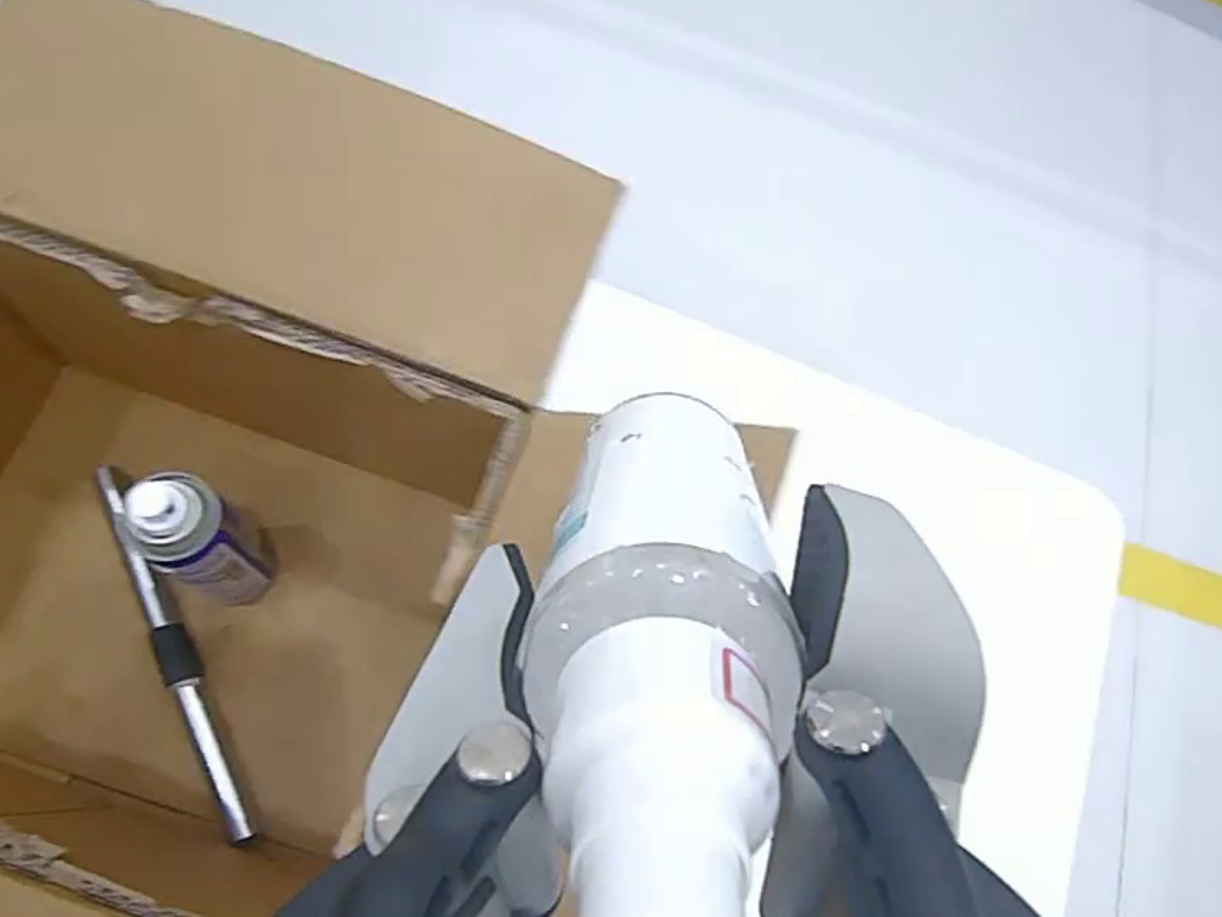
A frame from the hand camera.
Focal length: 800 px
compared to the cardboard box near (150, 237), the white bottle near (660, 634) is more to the right in this shot.
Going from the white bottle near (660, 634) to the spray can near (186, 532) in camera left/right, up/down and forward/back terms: 9.0 inches to the left, 0.1 inches up and 10.5 inches forward.
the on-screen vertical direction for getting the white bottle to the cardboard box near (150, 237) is up
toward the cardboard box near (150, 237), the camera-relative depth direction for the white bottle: farther
